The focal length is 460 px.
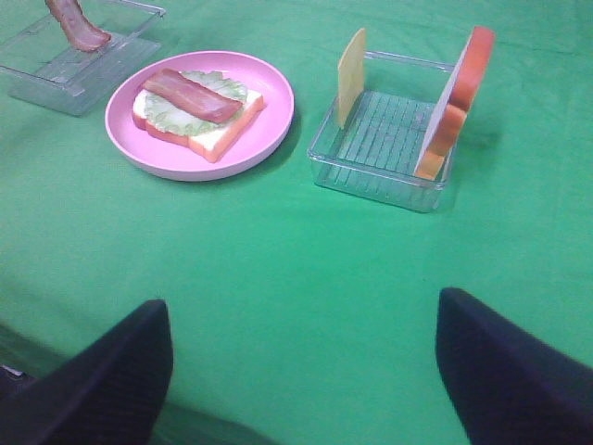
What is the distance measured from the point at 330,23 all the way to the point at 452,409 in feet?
1.80

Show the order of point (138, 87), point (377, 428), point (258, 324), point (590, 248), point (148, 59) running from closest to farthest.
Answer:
point (377, 428)
point (258, 324)
point (590, 248)
point (138, 87)
point (148, 59)

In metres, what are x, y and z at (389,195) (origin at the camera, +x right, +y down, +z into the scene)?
(0.092, -0.010, 0.457)

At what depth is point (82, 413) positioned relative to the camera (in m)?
0.07

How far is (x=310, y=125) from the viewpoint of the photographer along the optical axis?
0.54 metres

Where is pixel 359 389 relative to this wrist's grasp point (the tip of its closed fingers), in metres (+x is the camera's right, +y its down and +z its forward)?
(0.046, 0.105, 0.224)

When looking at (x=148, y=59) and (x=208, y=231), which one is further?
(x=148, y=59)

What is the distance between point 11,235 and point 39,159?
10.2 centimetres

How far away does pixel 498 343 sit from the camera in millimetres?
89

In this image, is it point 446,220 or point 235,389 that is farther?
point 446,220

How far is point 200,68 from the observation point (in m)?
0.59

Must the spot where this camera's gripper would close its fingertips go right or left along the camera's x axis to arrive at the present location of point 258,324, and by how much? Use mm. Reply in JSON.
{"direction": "left", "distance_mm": 32}

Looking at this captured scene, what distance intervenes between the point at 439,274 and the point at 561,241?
12.3 centimetres

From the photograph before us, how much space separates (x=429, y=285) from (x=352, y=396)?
119mm

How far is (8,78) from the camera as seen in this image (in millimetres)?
603

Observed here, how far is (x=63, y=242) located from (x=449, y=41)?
1.814 ft

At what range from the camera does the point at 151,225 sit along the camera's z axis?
44.7 centimetres

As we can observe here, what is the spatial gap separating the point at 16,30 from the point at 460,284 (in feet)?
2.29

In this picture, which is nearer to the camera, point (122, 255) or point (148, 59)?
point (122, 255)

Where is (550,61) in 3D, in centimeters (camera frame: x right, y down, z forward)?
(33.7, -19.1, 62.0)

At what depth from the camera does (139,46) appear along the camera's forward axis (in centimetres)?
65.3

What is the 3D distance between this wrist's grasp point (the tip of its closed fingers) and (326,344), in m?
0.26

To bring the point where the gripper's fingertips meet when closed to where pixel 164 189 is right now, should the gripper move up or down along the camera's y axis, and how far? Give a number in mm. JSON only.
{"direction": "up", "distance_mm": 48}

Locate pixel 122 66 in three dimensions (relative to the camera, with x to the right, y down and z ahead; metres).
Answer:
(-0.232, -0.186, 0.623)

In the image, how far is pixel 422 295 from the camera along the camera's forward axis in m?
0.40

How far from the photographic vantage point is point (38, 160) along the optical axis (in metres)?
0.51

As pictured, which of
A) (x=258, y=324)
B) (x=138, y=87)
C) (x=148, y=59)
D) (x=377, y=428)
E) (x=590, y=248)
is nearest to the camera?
(x=377, y=428)
